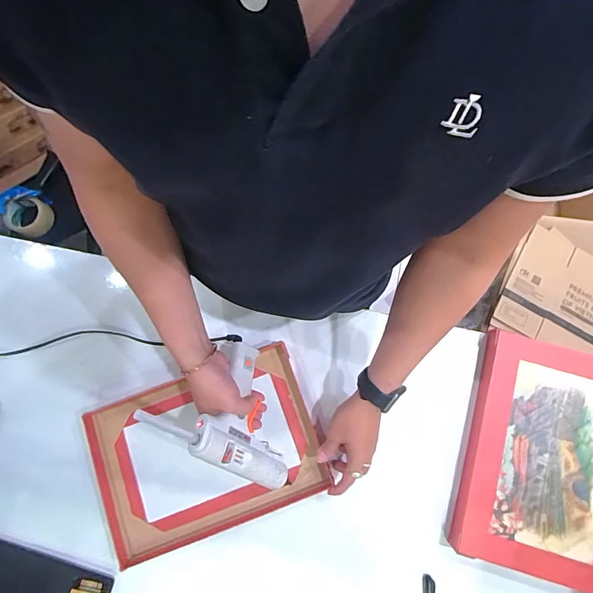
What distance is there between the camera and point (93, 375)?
2.018 feet

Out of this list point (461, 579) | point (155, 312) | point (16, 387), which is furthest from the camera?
point (16, 387)

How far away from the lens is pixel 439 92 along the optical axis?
172 mm

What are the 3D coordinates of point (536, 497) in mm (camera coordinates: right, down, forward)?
(338, 283, 525)

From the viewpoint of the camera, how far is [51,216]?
37.50 inches

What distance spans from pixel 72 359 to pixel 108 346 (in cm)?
6.6

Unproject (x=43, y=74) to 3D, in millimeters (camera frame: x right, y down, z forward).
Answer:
(-136, -119, 201)

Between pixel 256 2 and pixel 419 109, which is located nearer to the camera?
pixel 256 2

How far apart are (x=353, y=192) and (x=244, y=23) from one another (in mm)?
107

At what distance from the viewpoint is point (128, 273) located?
408mm

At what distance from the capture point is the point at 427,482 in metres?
0.571

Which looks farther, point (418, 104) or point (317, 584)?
point (317, 584)

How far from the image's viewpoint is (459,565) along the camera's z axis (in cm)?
53.5

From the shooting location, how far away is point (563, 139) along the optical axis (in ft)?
0.657

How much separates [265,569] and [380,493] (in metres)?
0.203

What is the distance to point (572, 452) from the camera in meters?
0.535

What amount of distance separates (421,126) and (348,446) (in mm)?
426

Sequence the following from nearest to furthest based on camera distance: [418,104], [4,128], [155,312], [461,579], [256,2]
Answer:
1. [256,2]
2. [418,104]
3. [155,312]
4. [461,579]
5. [4,128]

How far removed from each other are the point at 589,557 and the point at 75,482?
74.6cm

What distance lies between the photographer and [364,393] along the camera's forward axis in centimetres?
49.0

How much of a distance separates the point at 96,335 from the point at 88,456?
18.8 centimetres

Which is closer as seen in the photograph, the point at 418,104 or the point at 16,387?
the point at 418,104

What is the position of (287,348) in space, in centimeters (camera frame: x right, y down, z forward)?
(-1.4, 8.3, 60.2)
